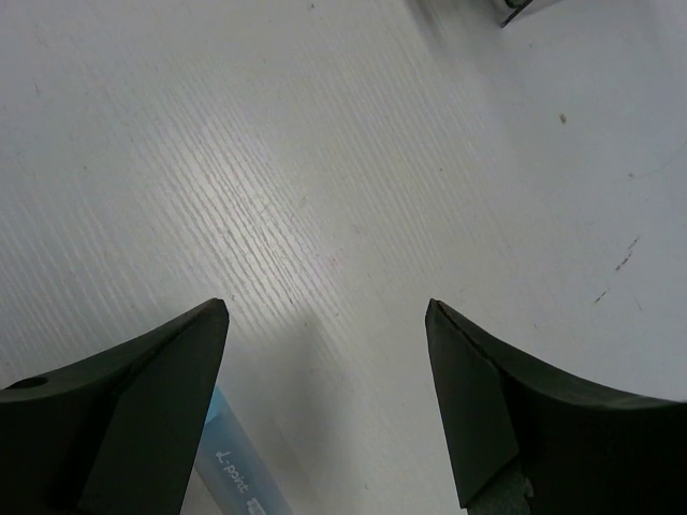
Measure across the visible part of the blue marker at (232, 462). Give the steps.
True size ≈ 2.5 cm
Endpoints: (203, 480), (254, 450)
Size in the image = √((254 − 203)² + (480 − 450)²) = 59 px
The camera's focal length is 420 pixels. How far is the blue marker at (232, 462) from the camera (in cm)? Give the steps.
Depth = focal length × true size / size in the image = 420 × 2.5 / 59 = 17.8 cm
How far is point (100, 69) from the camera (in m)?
0.19
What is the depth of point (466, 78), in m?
0.27
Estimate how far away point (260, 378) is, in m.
0.20
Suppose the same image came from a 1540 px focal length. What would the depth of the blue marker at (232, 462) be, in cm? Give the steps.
Depth = focal length × true size / size in the image = 1540 × 2.5 / 59 = 65.3 cm
